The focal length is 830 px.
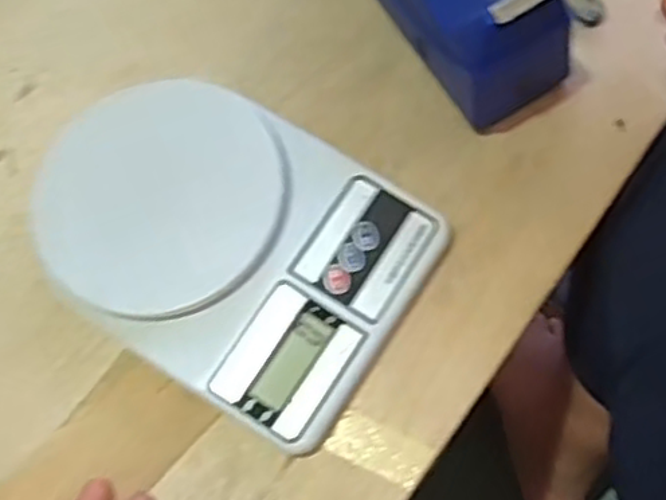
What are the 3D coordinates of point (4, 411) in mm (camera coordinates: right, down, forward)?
(-179, 89, 496)

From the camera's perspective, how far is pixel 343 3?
531 millimetres

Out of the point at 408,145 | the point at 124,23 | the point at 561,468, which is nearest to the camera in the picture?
the point at 408,145

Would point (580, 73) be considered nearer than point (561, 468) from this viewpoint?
Yes

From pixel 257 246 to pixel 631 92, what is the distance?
0.239 metres

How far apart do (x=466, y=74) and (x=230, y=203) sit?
149mm

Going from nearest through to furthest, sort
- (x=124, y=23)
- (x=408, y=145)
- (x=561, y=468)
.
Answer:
(x=408, y=145), (x=124, y=23), (x=561, y=468)

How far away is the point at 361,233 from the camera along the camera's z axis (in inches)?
18.27

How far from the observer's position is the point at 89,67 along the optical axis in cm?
55.7

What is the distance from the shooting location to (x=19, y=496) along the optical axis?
482 millimetres

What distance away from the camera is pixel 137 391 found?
484 millimetres

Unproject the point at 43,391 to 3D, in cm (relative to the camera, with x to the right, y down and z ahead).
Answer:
(-15.8, 7.9, 49.5)

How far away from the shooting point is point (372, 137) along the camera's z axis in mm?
509

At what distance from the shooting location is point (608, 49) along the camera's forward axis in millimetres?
492

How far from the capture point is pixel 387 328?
455 millimetres

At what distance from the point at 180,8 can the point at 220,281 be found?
203 millimetres

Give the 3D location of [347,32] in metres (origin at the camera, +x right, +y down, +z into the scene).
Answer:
(0.010, -0.136, 0.525)

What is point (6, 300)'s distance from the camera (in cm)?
50.6

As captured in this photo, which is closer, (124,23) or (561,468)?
(124,23)

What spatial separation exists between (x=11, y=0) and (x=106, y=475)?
31.7 centimetres

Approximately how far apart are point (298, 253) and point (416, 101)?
0.406 ft

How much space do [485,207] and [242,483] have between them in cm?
20.1
